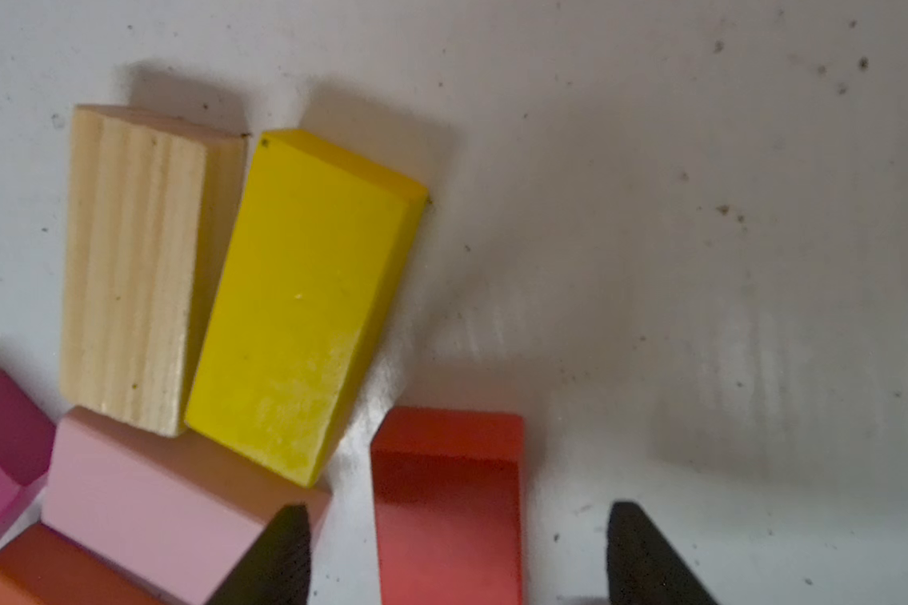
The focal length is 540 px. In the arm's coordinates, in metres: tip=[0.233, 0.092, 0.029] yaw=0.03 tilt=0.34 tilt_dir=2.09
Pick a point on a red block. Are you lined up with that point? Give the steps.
Red block: pixel (448, 559)
Where the gripper would land: (462, 497)
Offset right in the picture ≈ -0.002 m
Offset up in the picture ≈ -0.015 m
Picture right, in the arm's axes = (cos(yaw), sin(yaw)) = (cos(0.03), sin(0.03)) = (1.000, 0.030)
Picture up, in the arm's axes = (-sin(yaw), cos(yaw)) = (-0.030, 1.000)
Move = offset right × picture right + offset up × picture up = -0.002 × (1.000, 0.030) + (-0.015) × (-0.030, 1.000) = (-0.002, -0.015) m
Goal = tip + move = (0.233, 0.092) + (-0.002, -0.015) = (0.231, 0.077) m
Distance to move = √((-0.002)² + (-0.015)²) = 0.015 m
Lined up (within 0.02 m)? 0.015 < 0.02, so yes
